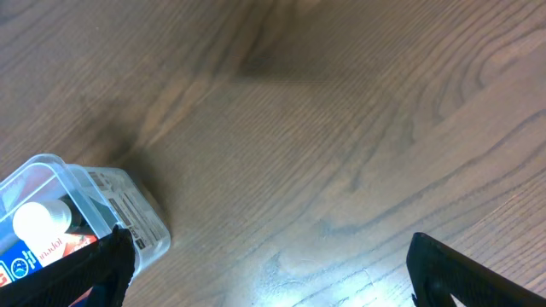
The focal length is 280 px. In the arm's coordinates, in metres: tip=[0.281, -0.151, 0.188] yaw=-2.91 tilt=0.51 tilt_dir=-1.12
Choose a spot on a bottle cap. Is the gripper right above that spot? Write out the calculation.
Bottle cap: at (43, 218)
Spot straight below the gripper: (293, 199)
Error right in the picture: about -0.176 m
Error up in the picture: about -0.008 m
Picture right, in the arm's axes = (cos(yaw), sin(yaw)) = (cos(-2.91), sin(-2.91)) = (-0.973, -0.230)
Picture up, in the arm's axes = (-sin(yaw), cos(yaw)) = (0.230, -0.973)
Move = error right * picture right + error up * picture up = -0.176 * (-0.973, -0.230) + (-0.008) * (0.230, -0.973) = (0.169, 0.048) m
Goal = tip + move = (0.281, -0.151) + (0.169, 0.048) = (0.450, -0.103) m
Distance to move = sqrt(0.169^2 + 0.048^2) = 0.176 m
Lined up (within 0.02 m)? 0.176 >= 0.02, so no
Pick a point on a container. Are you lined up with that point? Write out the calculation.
Container: at (99, 188)
Spot straight below the gripper: (293, 199)
Error right in the picture: about -0.169 m
Error up in the picture: about 0.012 m
Picture right, in the arm's axes = (cos(yaw), sin(yaw)) = (cos(-2.91), sin(-2.91)) = (-0.973, -0.230)
Picture up, in the arm's axes = (-sin(yaw), cos(yaw)) = (0.230, -0.973)
Move = error right * picture right + error up * picture up = -0.169 * (-0.973, -0.230) + 0.012 * (0.230, -0.973) = (0.167, 0.027) m
Goal = tip + move = (0.281, -0.151) + (0.167, 0.027) = (0.448, -0.124) m
Distance to move = sqrt(0.167^2 + 0.027^2) = 0.169 m
Lined up (within 0.02 m)? 0.169 >= 0.02, so no
